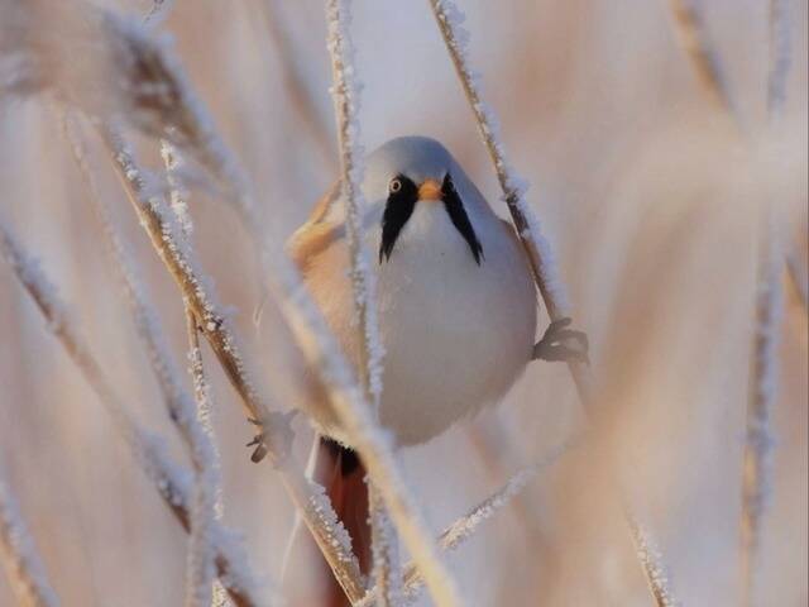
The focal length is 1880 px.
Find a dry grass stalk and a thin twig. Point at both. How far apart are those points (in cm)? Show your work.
Dry grass stalk: pixel (333, 363), depth ≈ 34.2 cm
Thin twig: pixel (235, 368), depth ≈ 44.0 cm
Difference across the image ≈ 2.7 cm
Depth difference = 44.0 - 34.2 = 9.8 cm
Straight-line distance = sqrt(difference across the image^2 + depth difference^2) = sqrt(2.7^2 + 9.8^2) = 10.2 cm
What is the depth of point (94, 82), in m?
0.32
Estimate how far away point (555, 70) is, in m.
0.64
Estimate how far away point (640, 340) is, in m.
0.48
